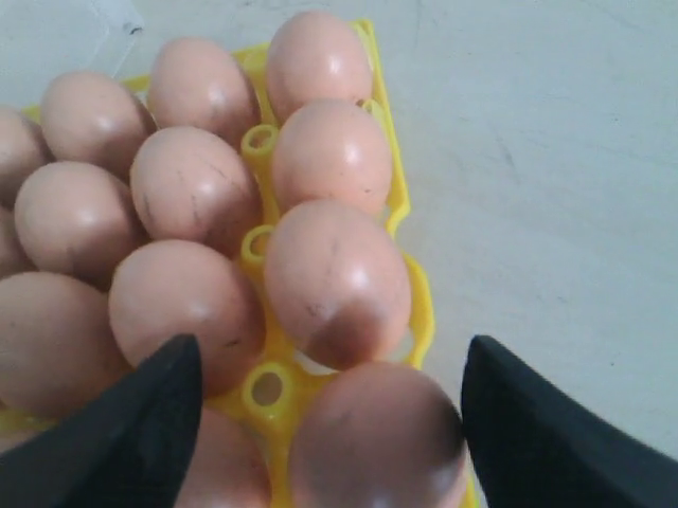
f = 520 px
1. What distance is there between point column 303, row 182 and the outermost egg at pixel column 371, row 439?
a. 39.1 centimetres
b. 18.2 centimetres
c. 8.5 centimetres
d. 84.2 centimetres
c.
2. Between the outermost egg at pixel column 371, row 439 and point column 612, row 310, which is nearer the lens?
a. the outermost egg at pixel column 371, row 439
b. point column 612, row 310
a.
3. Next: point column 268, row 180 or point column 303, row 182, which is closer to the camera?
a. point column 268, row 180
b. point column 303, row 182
b.
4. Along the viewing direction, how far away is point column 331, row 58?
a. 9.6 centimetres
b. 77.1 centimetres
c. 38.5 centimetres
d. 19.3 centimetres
d.
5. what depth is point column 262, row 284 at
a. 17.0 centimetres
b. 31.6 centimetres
a.
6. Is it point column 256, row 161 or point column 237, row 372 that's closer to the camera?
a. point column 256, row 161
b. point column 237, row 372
b.
